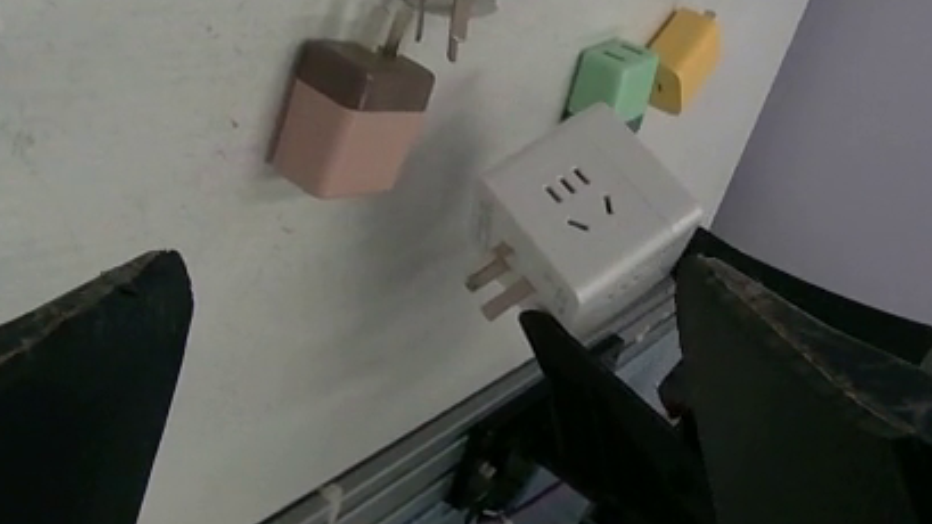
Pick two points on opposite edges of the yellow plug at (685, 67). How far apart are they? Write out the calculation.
Actual size ≈ 5.3 cm
Edge pixels: (685, 10), (685, 105)
Size in the image = 105 − 10 = 95 px
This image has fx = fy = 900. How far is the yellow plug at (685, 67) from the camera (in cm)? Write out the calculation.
Depth = focal length × actual size / size in the image = 900 × 5.3 / 95 = 50.2 cm
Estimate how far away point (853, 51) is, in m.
0.74
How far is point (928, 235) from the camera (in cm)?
73.8
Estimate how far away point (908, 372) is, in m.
0.09
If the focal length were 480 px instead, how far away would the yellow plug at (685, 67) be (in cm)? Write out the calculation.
Depth = focal length × actual size / size in the image = 480 × 5.3 / 95 = 26.8 cm
